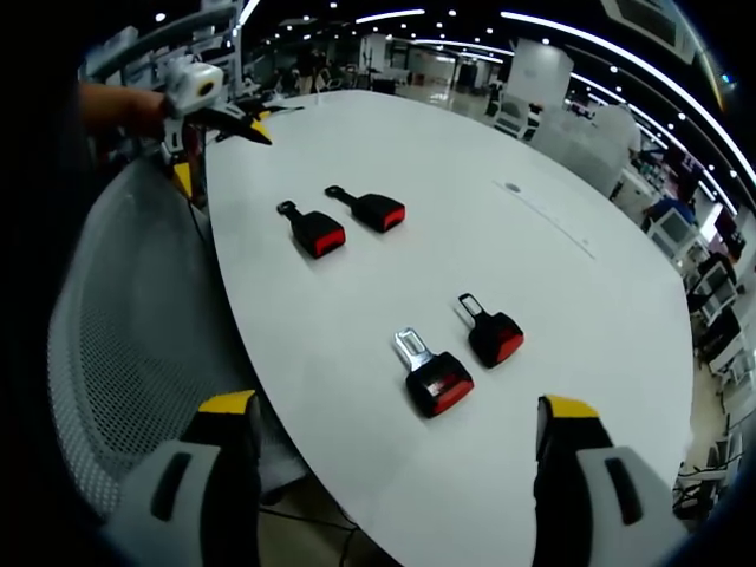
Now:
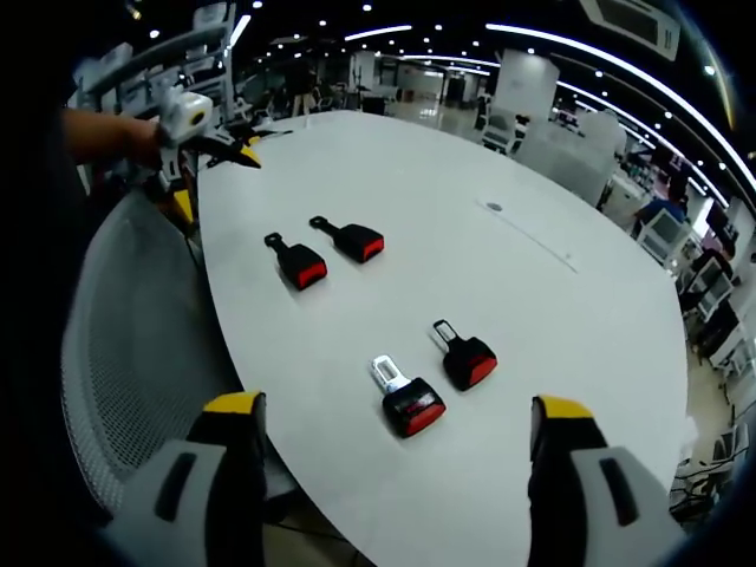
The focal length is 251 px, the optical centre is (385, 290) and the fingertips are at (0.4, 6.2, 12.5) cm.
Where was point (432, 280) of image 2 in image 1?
[455, 253]
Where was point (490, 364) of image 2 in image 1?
[518, 341]
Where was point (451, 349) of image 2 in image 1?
[477, 324]
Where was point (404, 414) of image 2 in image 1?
[431, 391]
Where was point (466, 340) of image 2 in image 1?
[492, 315]
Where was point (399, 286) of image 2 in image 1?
[421, 257]
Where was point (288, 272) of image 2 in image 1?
[303, 240]
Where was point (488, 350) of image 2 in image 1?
[515, 326]
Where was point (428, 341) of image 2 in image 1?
[452, 315]
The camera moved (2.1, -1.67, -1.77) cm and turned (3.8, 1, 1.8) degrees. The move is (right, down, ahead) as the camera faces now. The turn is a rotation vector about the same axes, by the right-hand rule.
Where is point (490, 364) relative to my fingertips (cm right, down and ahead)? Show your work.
Match in image 1: (518, 341)
Lens distortion: too large to triangulate
Depth ≈ 24.9 cm
Right of the camera ≈ 11.5 cm
Down from the camera ≈ 8.1 cm
From the fingertips = (right, down, depth) − fingertips = (11.5, 8.1, 24.9) − (0.4, 6.2, 12.5) = (11.1, 1.9, 12.4) cm
Would closing now pinch that exact spot? no
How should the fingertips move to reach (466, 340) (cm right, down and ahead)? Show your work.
Match in image 1: (492, 315)
Lens distortion: too large to triangulate
Depth ≈ 27.2 cm
Right of the camera ≈ 9.2 cm
Down from the camera ≈ 5.7 cm
From the fingertips = (right, down, depth) − fingertips = (9.2, 5.7, 27.2) − (0.4, 6.2, 12.5) = (8.8, -0.5, 14.7) cm
Would closing now pinch that exact spot? no
